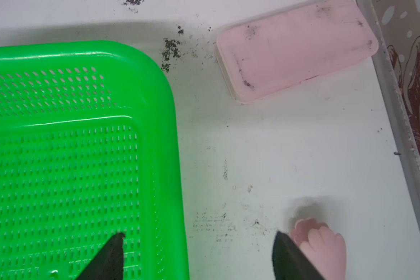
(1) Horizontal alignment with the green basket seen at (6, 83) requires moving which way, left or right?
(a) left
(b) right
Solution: (a)
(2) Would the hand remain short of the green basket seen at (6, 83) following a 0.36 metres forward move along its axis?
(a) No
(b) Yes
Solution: (a)
